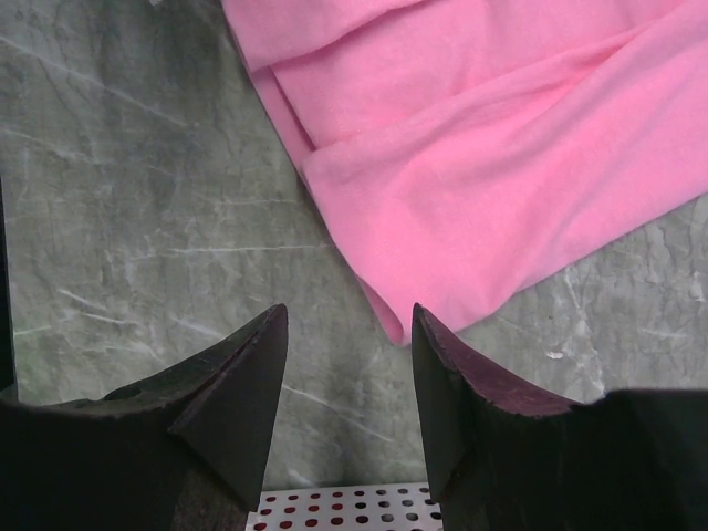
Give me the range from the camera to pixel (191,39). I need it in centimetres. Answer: Somewhere near 19.8 centimetres.
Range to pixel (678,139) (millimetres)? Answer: Roughly 218 millimetres from the viewpoint.
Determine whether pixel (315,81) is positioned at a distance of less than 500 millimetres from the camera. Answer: yes
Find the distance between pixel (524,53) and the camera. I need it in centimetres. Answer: Depth: 20.8 centimetres.
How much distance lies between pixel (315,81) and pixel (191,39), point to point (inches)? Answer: Roughly 2.3 inches in a straight line.
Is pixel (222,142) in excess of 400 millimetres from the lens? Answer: no
